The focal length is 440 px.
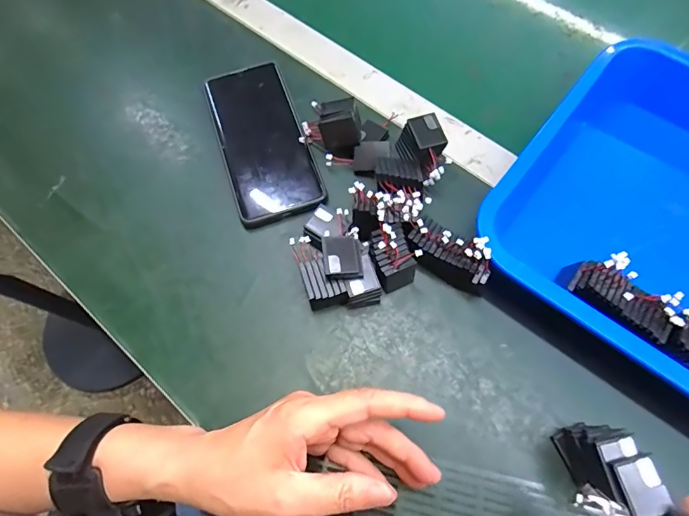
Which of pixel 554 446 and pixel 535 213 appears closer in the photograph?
pixel 554 446

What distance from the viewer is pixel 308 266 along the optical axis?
1.098 ft

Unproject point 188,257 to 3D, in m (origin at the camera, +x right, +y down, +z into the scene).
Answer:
(-0.130, -0.001, 0.364)

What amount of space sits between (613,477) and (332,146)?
0.310 m

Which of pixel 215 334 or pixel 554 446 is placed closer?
pixel 554 446

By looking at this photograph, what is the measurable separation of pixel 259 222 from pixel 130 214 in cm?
11.6

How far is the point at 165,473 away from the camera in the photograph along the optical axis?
0.851 feet

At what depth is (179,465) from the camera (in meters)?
0.259

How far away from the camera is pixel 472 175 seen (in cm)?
38.9

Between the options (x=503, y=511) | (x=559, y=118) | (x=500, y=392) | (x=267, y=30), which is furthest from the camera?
(x=267, y=30)

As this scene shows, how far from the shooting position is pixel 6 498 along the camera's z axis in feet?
0.912

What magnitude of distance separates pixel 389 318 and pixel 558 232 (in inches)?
6.14

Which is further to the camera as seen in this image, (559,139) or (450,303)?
(559,139)

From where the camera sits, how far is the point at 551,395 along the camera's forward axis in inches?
12.33

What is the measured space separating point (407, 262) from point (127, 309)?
22.3 centimetres

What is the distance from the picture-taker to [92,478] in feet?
0.875

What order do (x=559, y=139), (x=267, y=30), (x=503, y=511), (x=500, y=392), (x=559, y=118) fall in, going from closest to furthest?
(x=503, y=511) → (x=500, y=392) → (x=559, y=118) → (x=559, y=139) → (x=267, y=30)

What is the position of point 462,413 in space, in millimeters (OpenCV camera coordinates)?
(84, 111, 312)

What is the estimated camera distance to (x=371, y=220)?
1.119ft

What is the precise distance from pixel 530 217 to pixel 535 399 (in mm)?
145

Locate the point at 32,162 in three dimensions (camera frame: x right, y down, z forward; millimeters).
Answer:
(-301, -92, 425)

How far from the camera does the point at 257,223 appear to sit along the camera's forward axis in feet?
1.207
